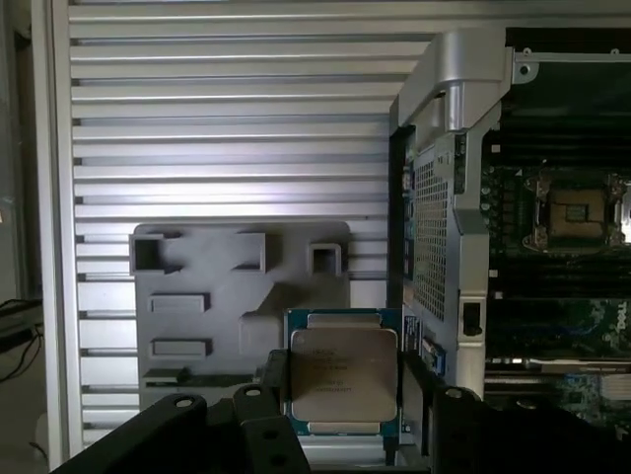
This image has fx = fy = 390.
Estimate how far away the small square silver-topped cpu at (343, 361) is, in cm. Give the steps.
Real span ≈ 3.4 cm
Opposite edges: (343, 327), (343, 422)
Apparent span = 422 − 327 = 95 px
Distance = focal length × real span ÷ apparent span = 390 × 3.4 ÷ 95 = 14.0 cm
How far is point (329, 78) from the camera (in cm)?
38.4
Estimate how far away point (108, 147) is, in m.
0.390
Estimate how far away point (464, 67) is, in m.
0.220
